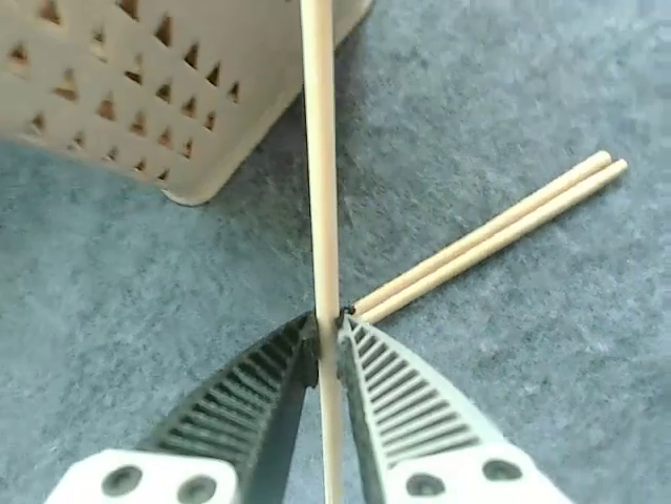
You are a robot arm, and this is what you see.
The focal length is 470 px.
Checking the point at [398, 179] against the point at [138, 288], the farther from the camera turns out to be the point at [138, 288].
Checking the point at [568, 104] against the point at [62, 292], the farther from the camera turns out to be the point at [62, 292].
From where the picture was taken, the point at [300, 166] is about 221 mm away.
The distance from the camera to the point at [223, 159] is 223 mm.
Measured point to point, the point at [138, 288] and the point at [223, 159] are 79 mm apart.
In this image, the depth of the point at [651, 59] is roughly 185 mm.
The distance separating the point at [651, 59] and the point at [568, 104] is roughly 34 mm.
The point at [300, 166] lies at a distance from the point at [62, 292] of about 146 mm.
